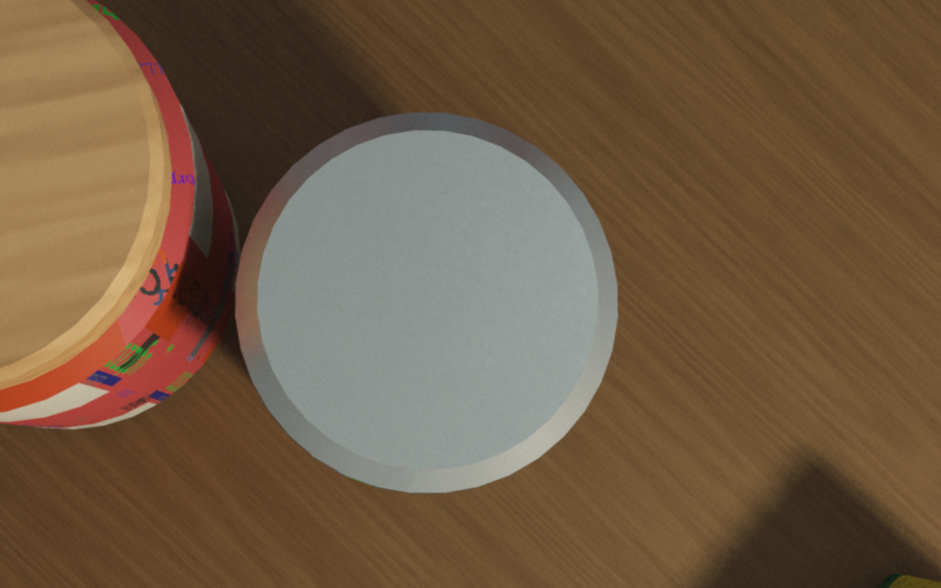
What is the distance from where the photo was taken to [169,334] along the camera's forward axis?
0.312m

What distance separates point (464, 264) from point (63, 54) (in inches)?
2.94

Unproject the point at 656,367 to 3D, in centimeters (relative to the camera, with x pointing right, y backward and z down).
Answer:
(4.6, -40.0, 1.8)

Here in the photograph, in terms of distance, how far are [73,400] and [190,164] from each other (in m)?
0.051

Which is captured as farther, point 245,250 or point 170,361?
point 170,361

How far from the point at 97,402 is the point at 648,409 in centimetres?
14.1

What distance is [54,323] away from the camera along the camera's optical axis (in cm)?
26.2

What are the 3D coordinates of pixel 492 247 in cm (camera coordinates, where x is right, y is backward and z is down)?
(0.4, -27.7, -0.8)

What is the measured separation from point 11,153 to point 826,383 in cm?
21.8

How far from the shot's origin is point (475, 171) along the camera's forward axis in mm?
278

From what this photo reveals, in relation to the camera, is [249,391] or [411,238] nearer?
[411,238]

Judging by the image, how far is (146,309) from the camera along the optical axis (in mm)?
282

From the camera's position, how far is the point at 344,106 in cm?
40.2

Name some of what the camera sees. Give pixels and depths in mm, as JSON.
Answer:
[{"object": "can", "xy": [426, 303], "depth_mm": 275}]

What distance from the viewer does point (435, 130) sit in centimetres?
27.8

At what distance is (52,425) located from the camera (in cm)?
34.9

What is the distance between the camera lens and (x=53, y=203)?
264 millimetres

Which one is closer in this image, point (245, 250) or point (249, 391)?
point (245, 250)
